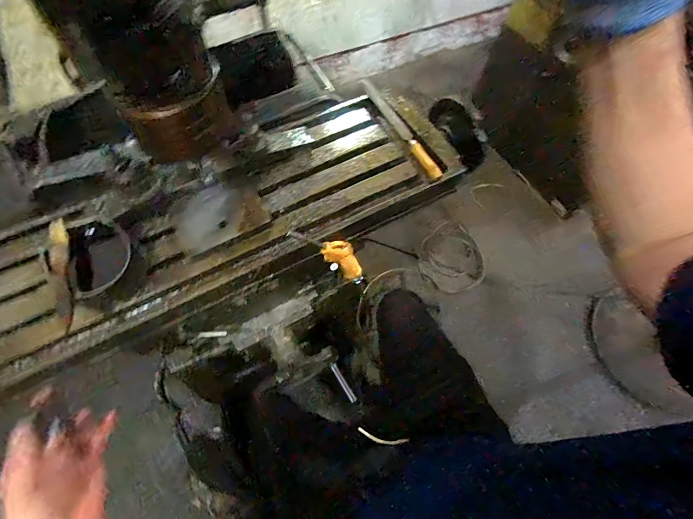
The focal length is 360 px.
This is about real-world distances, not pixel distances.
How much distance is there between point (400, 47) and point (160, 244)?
1.906 m

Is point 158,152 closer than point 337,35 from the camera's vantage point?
Yes

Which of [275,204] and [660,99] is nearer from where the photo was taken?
[660,99]

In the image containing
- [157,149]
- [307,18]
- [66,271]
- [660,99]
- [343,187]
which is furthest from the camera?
[307,18]

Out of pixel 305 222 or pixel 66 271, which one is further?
pixel 305 222

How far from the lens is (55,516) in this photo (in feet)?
0.970

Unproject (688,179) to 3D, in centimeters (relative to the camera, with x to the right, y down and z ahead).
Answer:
(26.6, -6.3, 29.5)

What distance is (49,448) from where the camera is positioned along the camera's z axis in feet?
1.023

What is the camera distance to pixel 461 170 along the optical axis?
2.037 feet

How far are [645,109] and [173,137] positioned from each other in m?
0.518

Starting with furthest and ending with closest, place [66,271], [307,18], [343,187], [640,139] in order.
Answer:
[307,18] → [343,187] → [66,271] → [640,139]

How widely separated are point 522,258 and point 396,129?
351 millimetres

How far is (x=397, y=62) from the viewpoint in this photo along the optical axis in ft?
6.589

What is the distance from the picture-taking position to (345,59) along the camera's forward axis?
1.853 meters

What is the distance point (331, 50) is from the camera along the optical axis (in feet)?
5.802

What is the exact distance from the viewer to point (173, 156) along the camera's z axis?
504 mm

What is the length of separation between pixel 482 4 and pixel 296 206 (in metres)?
1.764

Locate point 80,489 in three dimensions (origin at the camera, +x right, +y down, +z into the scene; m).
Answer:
(-0.240, 0.207, 0.320)

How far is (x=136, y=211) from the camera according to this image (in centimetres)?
49.4

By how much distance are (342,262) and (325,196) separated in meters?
0.110

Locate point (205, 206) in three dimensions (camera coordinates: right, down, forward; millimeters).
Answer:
(-215, -80, 540)

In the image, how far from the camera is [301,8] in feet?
5.184

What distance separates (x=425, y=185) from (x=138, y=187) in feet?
1.430
